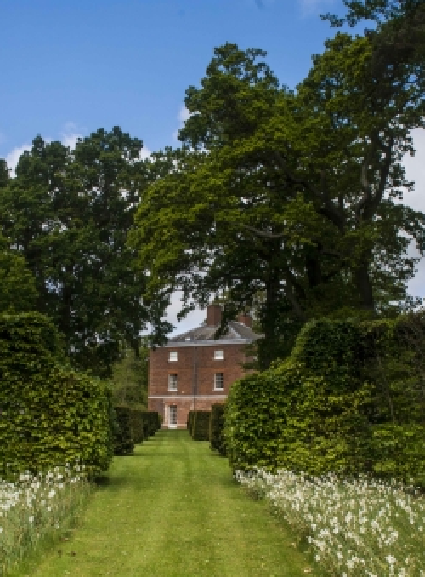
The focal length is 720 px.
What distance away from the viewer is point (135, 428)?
29.9m

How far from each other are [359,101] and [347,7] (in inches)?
140

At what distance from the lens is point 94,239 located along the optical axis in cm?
3093

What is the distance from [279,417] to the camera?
1475 centimetres

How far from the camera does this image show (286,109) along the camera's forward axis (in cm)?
2400

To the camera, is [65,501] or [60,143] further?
[60,143]

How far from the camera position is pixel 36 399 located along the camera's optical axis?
45.5 feet

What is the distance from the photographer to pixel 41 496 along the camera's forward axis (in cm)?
1014

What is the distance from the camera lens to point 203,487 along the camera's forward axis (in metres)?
14.5

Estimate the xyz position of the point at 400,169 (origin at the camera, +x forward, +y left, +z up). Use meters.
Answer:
(25.59, -6.49, 4.13)

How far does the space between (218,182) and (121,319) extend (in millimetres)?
10211

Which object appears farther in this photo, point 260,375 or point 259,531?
point 260,375

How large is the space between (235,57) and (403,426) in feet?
52.4

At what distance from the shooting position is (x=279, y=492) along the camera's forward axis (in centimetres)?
1106

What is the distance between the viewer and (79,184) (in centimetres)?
3226

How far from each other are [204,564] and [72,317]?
79.4 feet

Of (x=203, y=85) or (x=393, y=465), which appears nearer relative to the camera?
(x=393, y=465)

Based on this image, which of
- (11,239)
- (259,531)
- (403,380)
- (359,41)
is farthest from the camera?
(11,239)

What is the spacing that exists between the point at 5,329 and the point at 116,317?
1686cm

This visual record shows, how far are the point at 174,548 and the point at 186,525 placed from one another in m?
1.60

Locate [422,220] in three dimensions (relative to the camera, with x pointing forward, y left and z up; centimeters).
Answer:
(2589, -734, 239)

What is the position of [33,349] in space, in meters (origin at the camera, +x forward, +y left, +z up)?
(14.07, 3.55, -1.21)

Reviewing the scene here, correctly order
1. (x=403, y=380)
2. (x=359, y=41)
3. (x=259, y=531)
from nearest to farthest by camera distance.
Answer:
(x=259, y=531), (x=403, y=380), (x=359, y=41)
